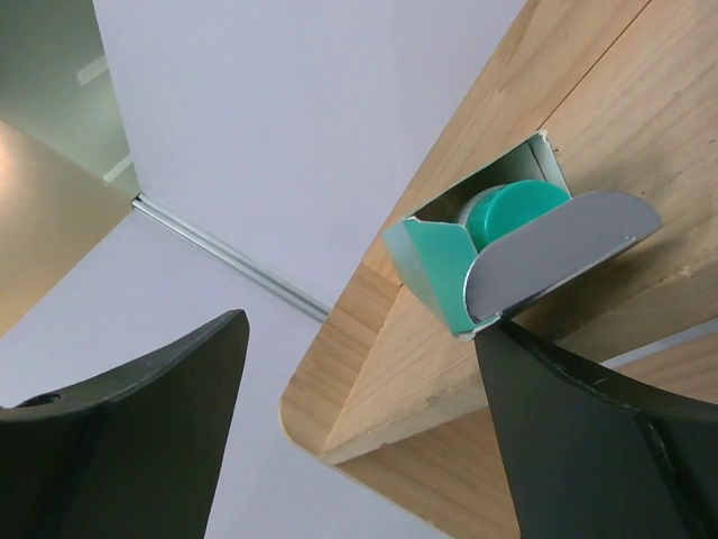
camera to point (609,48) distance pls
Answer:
Looks like 9.1 in.
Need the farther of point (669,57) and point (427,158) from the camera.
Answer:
Point (427,158), I'd say.
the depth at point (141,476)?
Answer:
3.2 in.
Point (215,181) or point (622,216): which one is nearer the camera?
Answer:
It looks like point (622,216) is nearer.
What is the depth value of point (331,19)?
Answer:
16.8 in from the camera.
